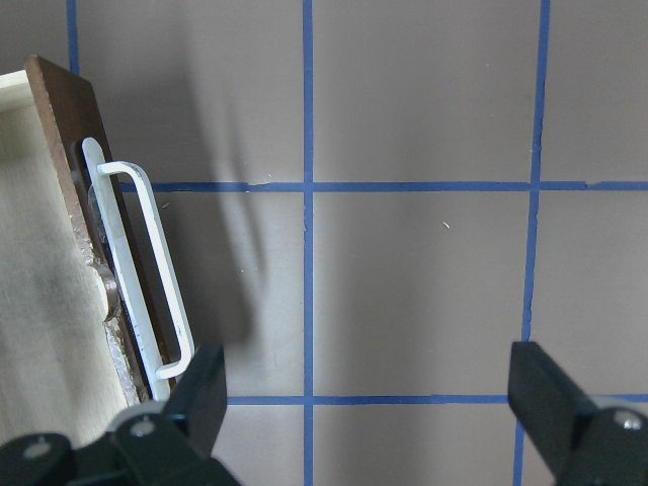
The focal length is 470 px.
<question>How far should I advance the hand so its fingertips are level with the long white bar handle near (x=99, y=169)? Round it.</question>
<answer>0.20 metres</answer>
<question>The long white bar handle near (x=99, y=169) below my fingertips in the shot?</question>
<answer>no</answer>
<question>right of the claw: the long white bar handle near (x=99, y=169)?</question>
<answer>no</answer>
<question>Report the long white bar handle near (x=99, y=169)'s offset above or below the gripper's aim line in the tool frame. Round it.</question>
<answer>0.05 metres up</answer>
